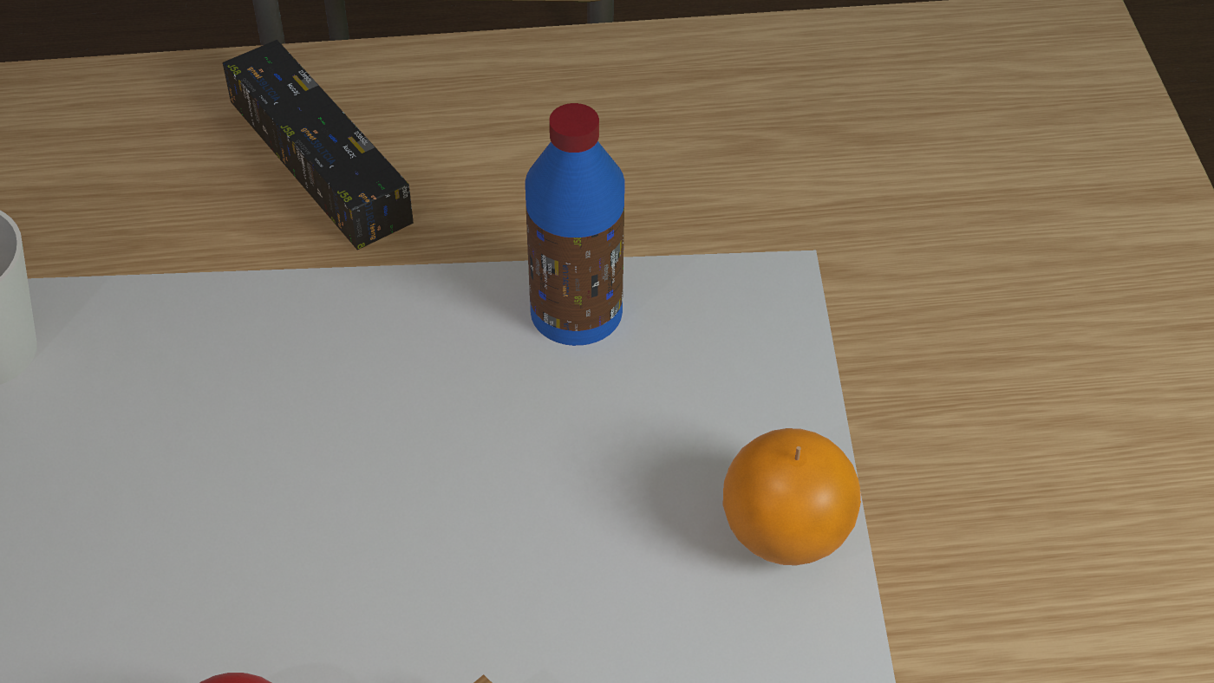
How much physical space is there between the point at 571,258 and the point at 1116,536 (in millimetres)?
375

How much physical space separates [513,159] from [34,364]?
366mm

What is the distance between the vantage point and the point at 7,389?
112.4 cm

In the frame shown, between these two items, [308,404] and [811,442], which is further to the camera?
[308,404]

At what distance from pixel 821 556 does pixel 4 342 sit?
529 millimetres

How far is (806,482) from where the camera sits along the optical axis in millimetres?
989

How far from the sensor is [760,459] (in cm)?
100.2

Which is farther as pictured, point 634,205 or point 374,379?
point 634,205

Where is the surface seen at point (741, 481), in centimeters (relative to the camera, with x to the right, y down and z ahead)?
(7.8, 8.1, 100.3)

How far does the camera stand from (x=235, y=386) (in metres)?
1.127

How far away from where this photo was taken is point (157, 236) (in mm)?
1215

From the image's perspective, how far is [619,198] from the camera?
1.071 meters

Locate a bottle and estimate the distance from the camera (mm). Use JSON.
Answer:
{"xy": [575, 231], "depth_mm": 1069}

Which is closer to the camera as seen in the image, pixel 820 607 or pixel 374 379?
pixel 820 607

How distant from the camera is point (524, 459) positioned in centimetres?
108.9

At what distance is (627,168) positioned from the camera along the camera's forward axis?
1.263m

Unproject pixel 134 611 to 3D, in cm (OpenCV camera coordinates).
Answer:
(-27.7, 15.8, 101.5)

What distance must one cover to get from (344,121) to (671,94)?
251 mm
